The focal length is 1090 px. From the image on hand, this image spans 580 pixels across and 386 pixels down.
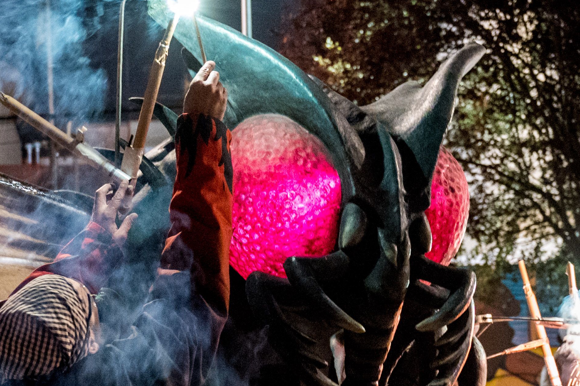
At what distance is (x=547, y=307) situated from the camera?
13.7 meters

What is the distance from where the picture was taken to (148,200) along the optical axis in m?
3.09

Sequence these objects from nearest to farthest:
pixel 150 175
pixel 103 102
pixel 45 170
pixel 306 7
pixel 150 175 → pixel 103 102 → pixel 45 170 → pixel 306 7

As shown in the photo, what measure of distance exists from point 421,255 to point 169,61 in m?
1.10

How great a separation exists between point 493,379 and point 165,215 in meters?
12.1

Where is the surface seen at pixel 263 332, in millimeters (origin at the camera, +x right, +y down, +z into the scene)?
(-74, 398, 3096)

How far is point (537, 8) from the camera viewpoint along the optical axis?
11918 mm

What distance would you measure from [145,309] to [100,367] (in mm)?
209

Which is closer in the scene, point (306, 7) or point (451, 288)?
point (451, 288)

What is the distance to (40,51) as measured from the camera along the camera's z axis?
412 cm

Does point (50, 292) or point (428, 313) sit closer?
point (50, 292)

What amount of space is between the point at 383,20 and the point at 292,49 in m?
2.71

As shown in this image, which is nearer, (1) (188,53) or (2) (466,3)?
(1) (188,53)

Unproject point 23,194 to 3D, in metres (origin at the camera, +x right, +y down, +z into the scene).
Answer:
(-0.82, 0.01, 3.47)

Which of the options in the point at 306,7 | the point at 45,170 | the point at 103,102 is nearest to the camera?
the point at 103,102

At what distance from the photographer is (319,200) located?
3050mm

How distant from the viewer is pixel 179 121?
9.48ft

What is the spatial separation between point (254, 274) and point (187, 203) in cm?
37

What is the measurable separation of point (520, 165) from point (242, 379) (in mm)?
10091

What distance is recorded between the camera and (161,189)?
313 centimetres

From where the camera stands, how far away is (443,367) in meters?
3.28

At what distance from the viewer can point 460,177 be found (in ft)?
11.6

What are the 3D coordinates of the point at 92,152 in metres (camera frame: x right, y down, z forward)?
(-0.61, -0.13, 3.45)
